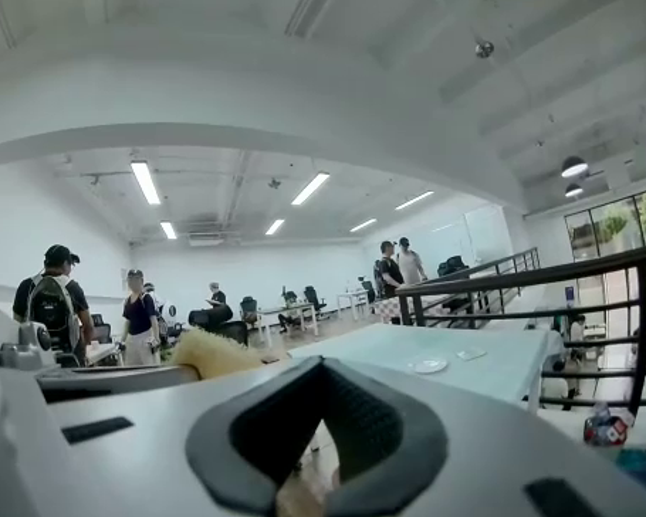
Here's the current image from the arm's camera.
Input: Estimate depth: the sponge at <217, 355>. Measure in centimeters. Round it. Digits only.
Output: 13
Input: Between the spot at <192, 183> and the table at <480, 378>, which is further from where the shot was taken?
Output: spot at <192, 183>
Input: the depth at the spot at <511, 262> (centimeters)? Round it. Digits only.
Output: 345
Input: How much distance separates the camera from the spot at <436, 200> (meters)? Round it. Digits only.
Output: 4.94
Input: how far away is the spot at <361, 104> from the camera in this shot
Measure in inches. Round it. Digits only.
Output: 67
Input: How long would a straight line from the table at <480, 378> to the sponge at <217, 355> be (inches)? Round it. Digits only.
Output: 31
